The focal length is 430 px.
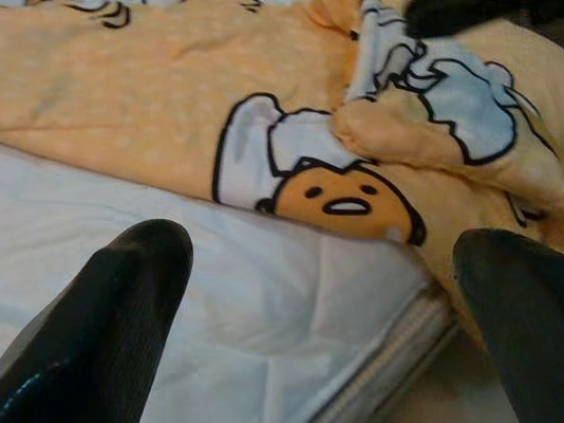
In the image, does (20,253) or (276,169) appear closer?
(20,253)

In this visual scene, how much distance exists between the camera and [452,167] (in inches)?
12.72

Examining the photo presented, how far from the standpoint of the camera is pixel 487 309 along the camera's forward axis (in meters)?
0.088

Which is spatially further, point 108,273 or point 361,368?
point 361,368

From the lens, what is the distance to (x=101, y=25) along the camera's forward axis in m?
0.423

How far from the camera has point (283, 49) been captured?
0.435 m

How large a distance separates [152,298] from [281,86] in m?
0.338

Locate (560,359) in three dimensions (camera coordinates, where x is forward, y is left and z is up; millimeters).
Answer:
(65, -43, -23)

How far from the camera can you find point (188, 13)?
1.528 feet

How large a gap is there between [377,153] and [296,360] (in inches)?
6.22

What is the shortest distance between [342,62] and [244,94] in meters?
0.112

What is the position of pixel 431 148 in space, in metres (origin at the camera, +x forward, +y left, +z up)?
(0.316, -0.112, 0.047)

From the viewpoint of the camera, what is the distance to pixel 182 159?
317 mm

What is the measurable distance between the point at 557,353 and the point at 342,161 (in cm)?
25.7

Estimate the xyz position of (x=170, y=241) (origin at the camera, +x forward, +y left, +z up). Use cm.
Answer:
(9.1, 2.4, -0.6)

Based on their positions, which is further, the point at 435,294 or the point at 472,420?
the point at 472,420

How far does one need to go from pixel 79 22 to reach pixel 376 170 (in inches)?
12.97

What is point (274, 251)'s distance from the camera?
0.296 m

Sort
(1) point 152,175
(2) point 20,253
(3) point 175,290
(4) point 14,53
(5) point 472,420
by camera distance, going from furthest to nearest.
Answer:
1. (5) point 472,420
2. (4) point 14,53
3. (1) point 152,175
4. (2) point 20,253
5. (3) point 175,290

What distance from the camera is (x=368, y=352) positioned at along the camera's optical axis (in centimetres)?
32.0

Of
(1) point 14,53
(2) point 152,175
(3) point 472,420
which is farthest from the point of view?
(3) point 472,420

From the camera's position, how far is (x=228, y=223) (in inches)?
11.75

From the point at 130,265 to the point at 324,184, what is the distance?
0.238 m
